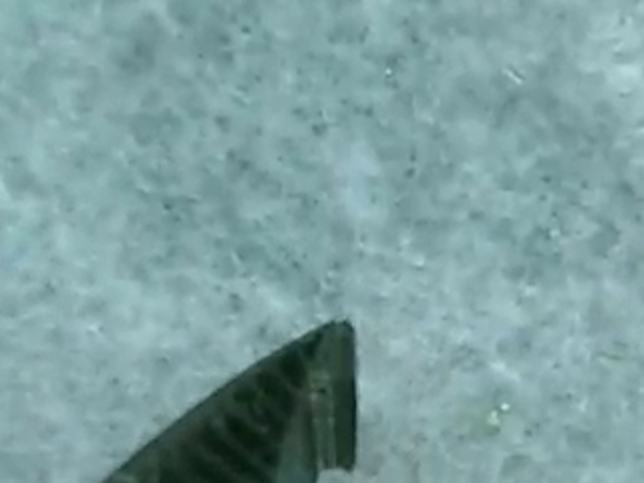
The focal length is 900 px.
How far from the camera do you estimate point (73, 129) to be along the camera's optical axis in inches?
5.22

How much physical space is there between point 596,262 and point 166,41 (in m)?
0.070

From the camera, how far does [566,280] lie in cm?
13.2

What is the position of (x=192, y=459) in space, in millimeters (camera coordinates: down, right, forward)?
(23, -13, 100)

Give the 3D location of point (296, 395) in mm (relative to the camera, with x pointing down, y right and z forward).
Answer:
(18, -3, 110)

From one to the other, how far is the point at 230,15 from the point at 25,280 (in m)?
0.048

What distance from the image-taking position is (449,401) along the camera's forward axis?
0.443 feet

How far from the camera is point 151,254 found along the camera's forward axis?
0.134m

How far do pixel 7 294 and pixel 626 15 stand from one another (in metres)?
0.097

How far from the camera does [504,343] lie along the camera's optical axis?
0.133m

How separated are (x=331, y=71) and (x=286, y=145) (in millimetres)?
12

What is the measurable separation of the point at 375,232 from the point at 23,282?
0.165ft

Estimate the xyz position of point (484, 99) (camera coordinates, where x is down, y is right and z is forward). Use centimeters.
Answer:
(-2.1, 2.3, 12.9)

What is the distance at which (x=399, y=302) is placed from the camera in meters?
0.133

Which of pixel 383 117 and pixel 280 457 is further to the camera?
pixel 383 117

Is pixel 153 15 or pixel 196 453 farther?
pixel 153 15

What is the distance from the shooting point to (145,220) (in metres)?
0.134

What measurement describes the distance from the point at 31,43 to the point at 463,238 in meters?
0.067

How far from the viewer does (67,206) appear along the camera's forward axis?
5.27 inches

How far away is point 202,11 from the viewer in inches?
5.10
